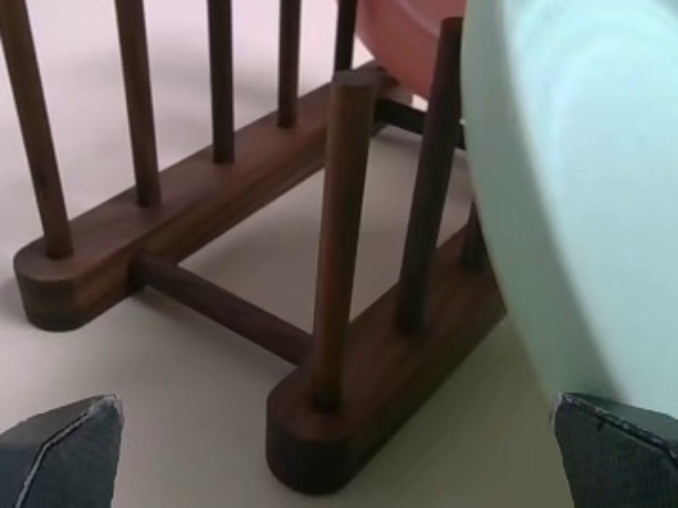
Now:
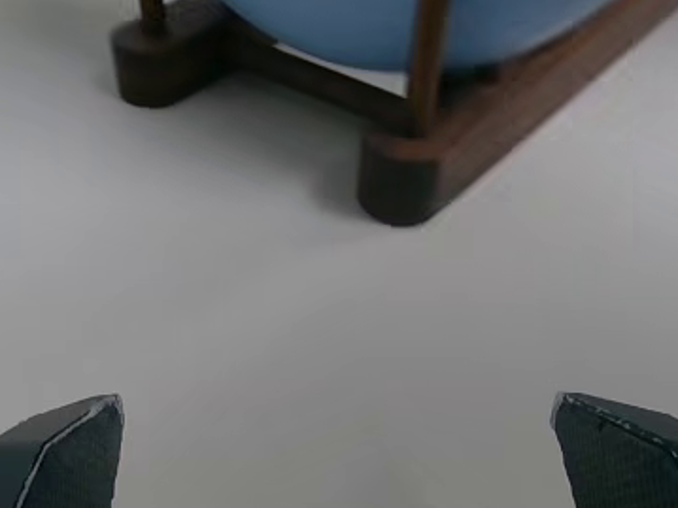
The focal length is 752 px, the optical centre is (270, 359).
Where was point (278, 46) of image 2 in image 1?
[184, 265]
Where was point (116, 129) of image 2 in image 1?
[20, 357]
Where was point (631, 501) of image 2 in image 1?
on the gripper
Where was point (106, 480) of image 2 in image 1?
on the gripper
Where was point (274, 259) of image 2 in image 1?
out of view
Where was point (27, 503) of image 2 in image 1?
on the gripper
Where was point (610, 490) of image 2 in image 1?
on the gripper
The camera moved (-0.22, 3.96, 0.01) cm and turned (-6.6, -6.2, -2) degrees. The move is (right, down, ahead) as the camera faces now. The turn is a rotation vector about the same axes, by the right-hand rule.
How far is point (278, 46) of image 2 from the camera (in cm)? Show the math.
Same point in image 1: (184, 265)
Lens distortion: small
With the camera's turn undone = (184, 265) rotated by (6.6, 6.2, 2) degrees = (270, 175)
Parallax in y = 175 − 46 = 129 px
Pixels from centre = 175 − 359 = -184 px
Depth = (focal length × move down − pixels from centre × move ahead) / parallax = (752 × 3.96 − (-184) × 0.01) / 129 = (2977.92 − (-1.84)) / 129 = 2979.76 / 129 = 23.1 cm
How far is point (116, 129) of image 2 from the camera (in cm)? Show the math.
Same point in image 1: (20, 357)
Lens distortion: small
With the camera's turn undone = (20, 357) rotated by (6.6, 6.2, 2) degrees = (108, 264)
Parallax in y = 264 − 129 = 135 px
Pixels from centre = 264 − 359 = -95 px
Depth = (focal length × move down − pixels from centre × move ahead) / parallax = (752 × 3.96 − (-95) × 0.01) / 135 = (2977.92 − (-0.95)) / 135 = 2978.87 / 135 = 22.1 cm
